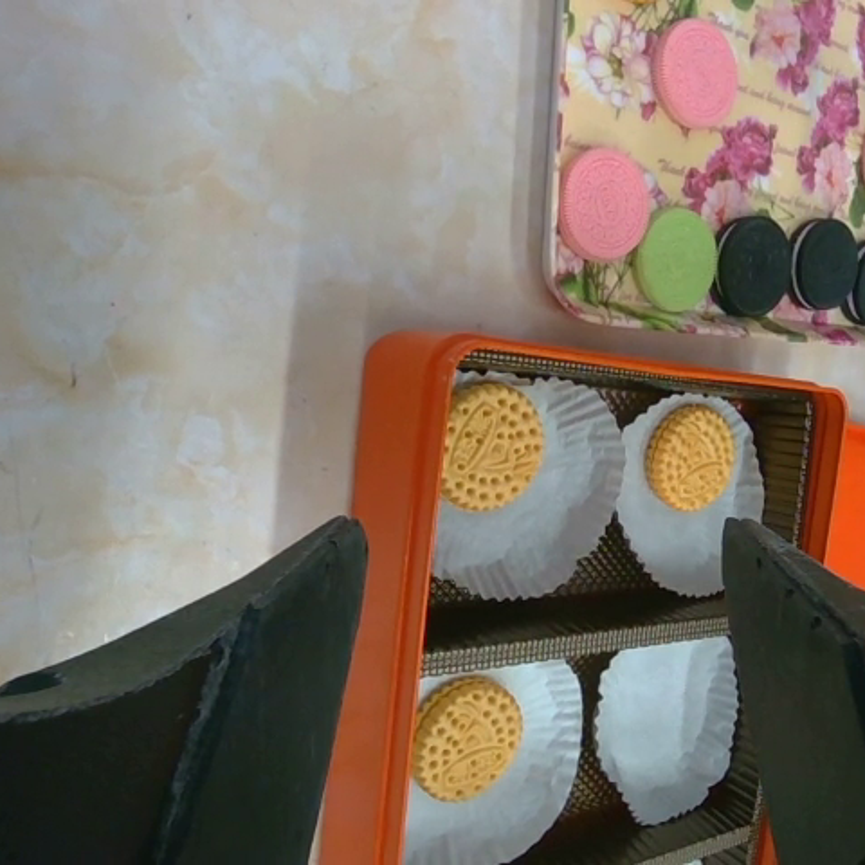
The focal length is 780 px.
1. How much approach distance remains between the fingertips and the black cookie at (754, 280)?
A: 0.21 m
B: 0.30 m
A: 0.21 m
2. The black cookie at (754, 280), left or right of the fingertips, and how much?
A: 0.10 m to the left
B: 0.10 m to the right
B: 0.10 m to the right
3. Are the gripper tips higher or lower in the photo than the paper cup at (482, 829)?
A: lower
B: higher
B: higher
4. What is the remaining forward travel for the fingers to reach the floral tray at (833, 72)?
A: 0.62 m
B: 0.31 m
B: 0.31 m
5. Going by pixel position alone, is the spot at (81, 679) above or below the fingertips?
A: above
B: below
B: below
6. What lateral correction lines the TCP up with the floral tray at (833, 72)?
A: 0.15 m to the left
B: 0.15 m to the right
B: 0.15 m to the right
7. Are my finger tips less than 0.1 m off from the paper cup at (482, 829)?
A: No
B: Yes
A: No
